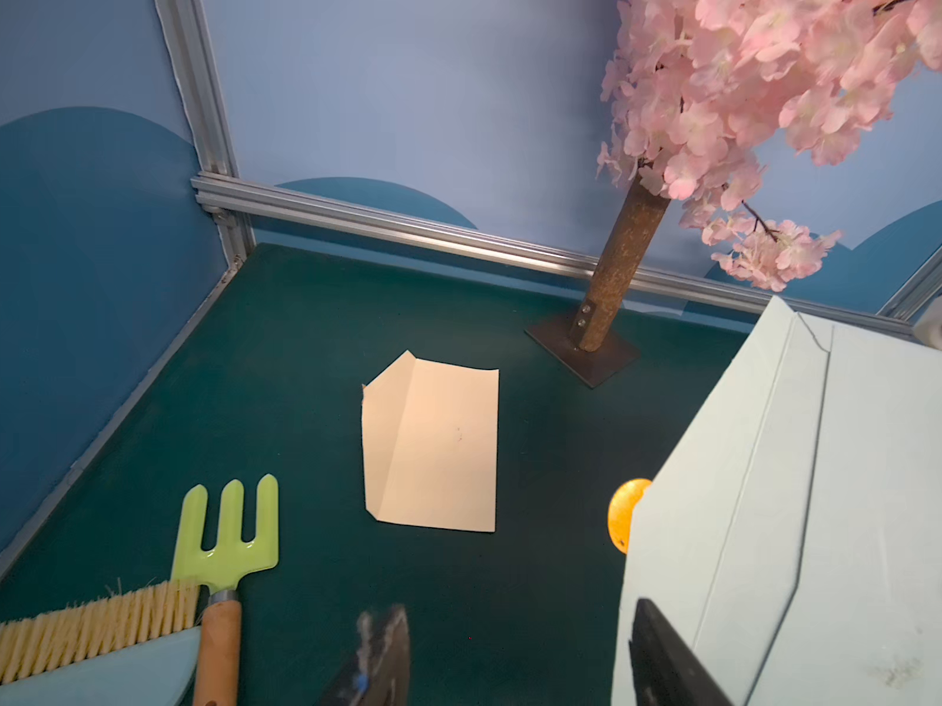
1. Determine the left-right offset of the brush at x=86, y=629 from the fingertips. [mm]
295 left
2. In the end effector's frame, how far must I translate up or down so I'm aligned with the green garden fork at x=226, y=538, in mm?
161 down
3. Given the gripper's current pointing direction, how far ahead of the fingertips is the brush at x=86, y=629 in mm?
106
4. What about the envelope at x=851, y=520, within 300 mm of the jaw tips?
yes
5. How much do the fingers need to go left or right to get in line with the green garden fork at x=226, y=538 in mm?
239 left
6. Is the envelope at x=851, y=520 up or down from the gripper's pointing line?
down
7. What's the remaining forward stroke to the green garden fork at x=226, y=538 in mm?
172
